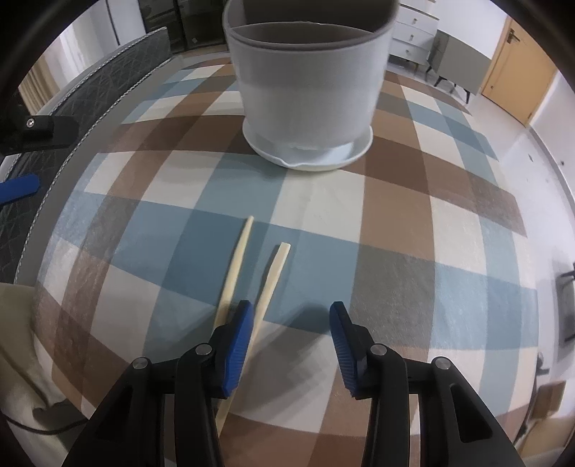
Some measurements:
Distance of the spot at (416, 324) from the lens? 12.4 cm
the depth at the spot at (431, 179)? 17.3 cm
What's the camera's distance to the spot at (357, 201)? 16.0 cm
